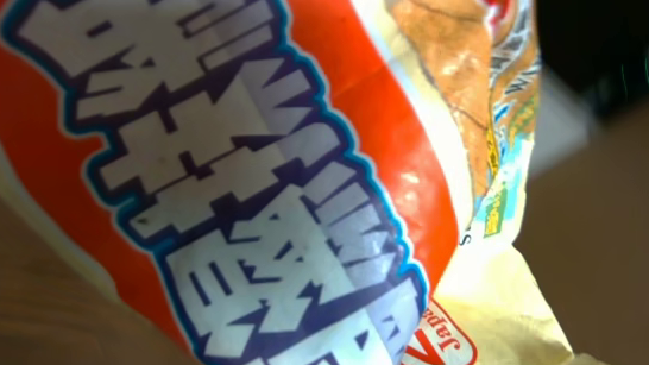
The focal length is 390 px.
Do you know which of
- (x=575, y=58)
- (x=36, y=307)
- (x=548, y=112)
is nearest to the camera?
(x=36, y=307)

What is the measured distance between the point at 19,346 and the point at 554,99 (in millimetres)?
944

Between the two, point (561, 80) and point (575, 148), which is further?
point (575, 148)

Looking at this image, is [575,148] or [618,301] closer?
[618,301]

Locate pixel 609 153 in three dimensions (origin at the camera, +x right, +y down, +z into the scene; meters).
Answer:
(0.613, -0.061, 0.821)

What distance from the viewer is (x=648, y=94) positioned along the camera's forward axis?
0.787 m

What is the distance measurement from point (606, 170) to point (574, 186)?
0.068m

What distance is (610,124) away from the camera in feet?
2.717

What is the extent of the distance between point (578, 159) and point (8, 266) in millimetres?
1021

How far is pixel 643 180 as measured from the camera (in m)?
0.766

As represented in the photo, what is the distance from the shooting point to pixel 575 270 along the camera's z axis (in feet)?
2.657

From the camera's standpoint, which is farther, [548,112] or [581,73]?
[548,112]

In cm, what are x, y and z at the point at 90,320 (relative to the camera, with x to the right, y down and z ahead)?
(-24.5, 14.5, 39.9)

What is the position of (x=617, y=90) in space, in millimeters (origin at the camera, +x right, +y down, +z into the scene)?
(605, -189, 789)

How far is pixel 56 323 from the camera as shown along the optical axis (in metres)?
0.380

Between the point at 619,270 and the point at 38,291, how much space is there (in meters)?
0.961

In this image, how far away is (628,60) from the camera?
0.736m

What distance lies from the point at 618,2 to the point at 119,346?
0.898m

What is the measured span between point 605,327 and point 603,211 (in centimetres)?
23.8

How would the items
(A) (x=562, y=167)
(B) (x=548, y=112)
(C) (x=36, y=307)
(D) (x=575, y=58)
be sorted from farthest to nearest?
(A) (x=562, y=167) > (B) (x=548, y=112) > (D) (x=575, y=58) > (C) (x=36, y=307)

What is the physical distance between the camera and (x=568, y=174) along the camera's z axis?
0.874 meters

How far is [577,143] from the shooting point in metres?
0.872

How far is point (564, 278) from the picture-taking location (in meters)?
0.818
